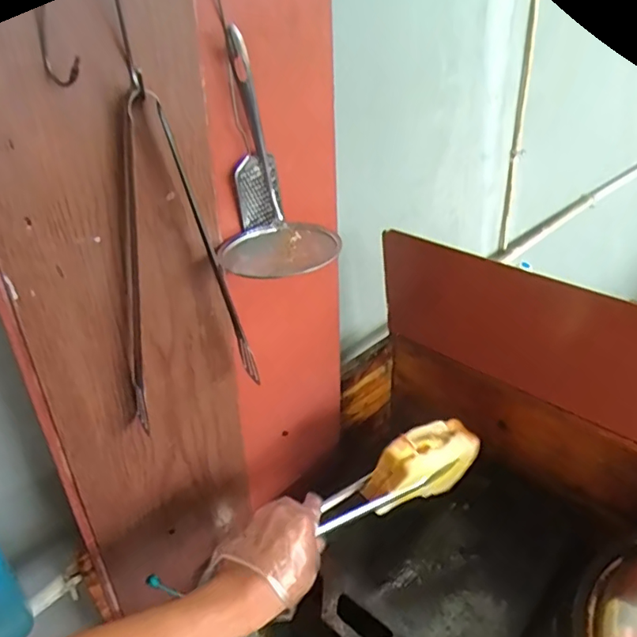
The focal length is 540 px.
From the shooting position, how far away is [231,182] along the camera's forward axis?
53.3cm

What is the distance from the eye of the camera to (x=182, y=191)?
19.57 inches

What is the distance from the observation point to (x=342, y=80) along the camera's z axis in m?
0.665

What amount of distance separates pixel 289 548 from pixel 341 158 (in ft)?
1.618

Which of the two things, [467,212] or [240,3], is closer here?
[240,3]

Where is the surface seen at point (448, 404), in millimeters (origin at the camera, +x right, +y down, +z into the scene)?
(208, 137, 868)

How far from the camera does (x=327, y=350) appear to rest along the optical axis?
733 mm

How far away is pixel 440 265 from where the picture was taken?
0.822 metres

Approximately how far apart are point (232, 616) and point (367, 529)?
0.369m

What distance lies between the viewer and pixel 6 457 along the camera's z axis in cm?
57.2

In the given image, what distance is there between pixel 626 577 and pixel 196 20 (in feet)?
2.181

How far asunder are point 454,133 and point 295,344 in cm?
53.9

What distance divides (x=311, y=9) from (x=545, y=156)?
1097mm

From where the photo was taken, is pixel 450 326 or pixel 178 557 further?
pixel 450 326

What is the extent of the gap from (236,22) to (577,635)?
638 millimetres

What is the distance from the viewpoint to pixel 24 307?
447mm

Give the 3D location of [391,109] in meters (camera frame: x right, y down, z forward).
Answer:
(0.105, -0.301, 0.779)

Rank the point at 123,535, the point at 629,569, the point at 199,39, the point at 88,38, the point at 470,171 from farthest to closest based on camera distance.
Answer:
the point at 470,171
the point at 123,535
the point at 629,569
the point at 199,39
the point at 88,38

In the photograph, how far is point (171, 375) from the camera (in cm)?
57.3

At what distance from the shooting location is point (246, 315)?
585 mm

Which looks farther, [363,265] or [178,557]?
[363,265]

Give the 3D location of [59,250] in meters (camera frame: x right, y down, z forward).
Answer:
(-0.208, -0.055, 0.436)

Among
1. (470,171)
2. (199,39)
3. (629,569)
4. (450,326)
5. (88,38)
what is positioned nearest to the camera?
(88,38)
